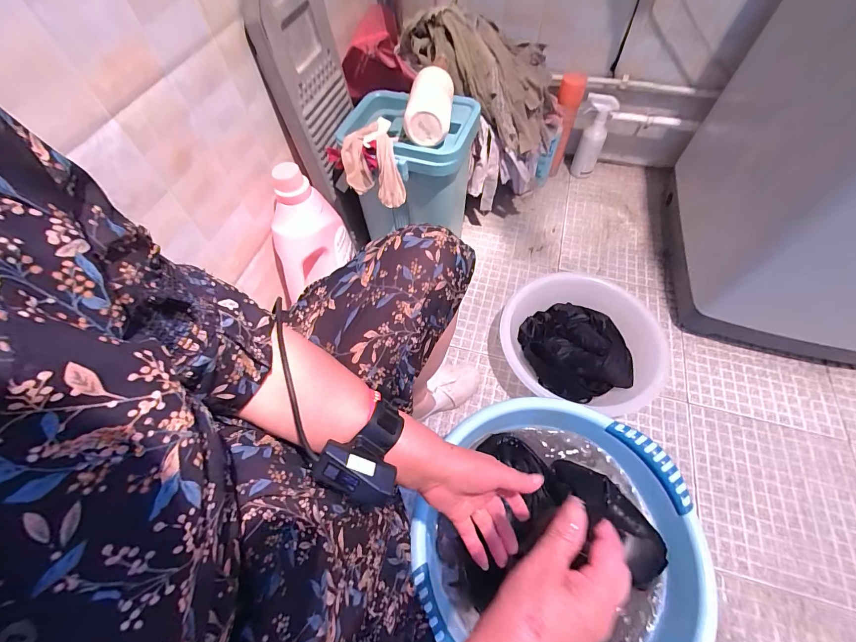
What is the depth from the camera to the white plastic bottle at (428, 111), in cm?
62.5
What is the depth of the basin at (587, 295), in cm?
79.0
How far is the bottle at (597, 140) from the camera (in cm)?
104.9
